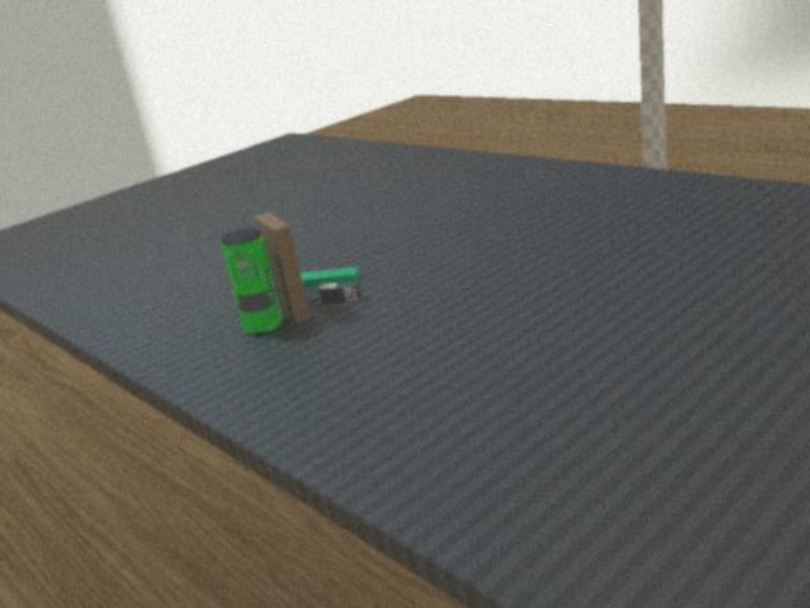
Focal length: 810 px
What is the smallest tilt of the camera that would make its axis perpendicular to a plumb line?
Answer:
25°
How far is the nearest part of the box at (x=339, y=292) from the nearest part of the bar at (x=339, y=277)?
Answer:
4.8 cm
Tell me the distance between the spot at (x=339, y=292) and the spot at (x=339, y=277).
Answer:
6.7 cm
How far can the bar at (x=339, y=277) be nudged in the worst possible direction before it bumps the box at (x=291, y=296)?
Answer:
3.8 cm
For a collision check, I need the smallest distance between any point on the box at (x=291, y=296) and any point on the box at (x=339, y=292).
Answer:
3.0 cm
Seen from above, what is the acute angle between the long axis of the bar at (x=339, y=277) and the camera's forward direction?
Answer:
80°
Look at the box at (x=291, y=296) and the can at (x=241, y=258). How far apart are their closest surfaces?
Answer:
1.1 cm
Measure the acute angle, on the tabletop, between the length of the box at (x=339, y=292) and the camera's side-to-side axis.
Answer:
12°
